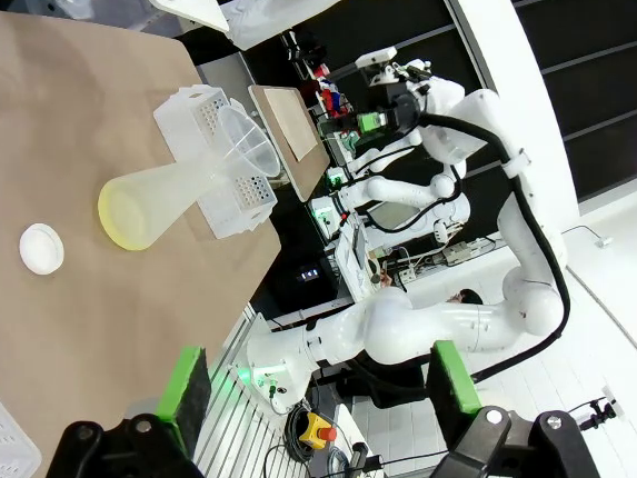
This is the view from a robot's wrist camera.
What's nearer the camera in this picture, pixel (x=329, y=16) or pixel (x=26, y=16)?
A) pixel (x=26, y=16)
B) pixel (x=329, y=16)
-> A)
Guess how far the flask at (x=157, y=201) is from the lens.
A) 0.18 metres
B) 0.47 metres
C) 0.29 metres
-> B)
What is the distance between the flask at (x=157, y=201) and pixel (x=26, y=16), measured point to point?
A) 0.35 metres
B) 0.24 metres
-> A)
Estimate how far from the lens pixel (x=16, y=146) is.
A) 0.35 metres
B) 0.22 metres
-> A)
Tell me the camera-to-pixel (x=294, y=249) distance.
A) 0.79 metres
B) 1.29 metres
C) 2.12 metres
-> C)
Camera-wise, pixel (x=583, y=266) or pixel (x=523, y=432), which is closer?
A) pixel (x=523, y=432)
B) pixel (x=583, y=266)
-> A)
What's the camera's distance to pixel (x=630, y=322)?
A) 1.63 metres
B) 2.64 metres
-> B)
